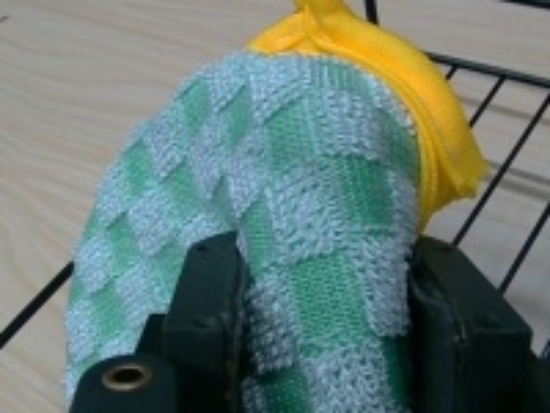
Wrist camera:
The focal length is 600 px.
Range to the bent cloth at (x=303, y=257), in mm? 84 millimetres
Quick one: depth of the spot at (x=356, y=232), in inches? 3.3 inches
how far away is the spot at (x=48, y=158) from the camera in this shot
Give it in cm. 30.8 centimetres
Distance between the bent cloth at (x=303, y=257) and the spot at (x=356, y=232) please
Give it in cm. 0.8 centimetres
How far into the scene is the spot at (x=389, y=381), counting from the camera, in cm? 7.9 centimetres
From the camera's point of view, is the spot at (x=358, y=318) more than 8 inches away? no
